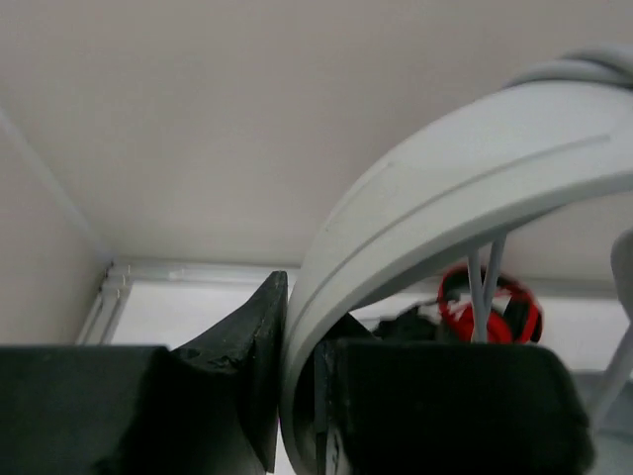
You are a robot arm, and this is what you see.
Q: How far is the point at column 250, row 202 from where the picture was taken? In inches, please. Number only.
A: 25.1
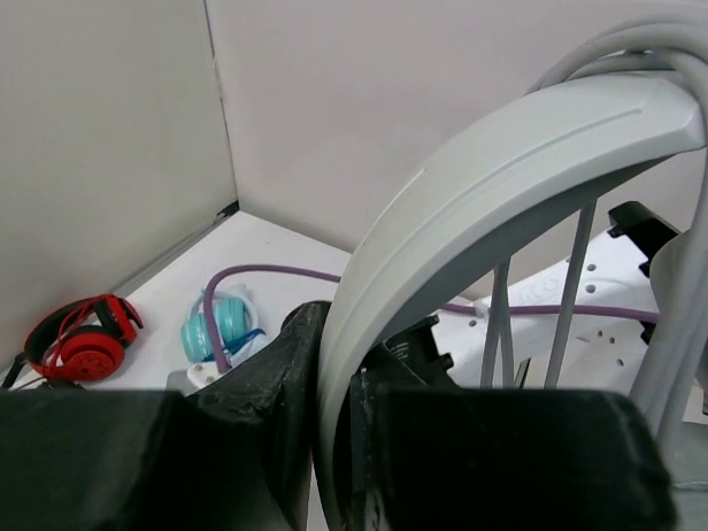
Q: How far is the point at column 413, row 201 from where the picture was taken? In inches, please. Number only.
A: 3.8
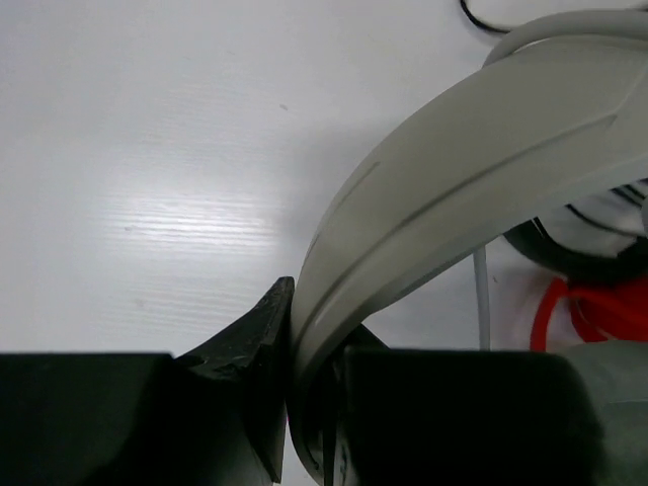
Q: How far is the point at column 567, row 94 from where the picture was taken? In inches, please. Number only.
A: 2.7
